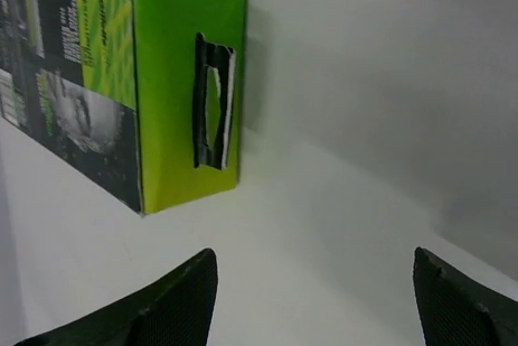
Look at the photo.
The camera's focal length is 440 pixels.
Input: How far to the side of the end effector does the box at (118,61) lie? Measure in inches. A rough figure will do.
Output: Laterally, the box at (118,61) lies away from the gripper tips by 3 inches to the left.
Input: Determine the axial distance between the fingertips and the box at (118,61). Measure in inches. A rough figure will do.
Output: The box at (118,61) lies ahead of the gripper tips, along the gripper axis, by 3 inches.
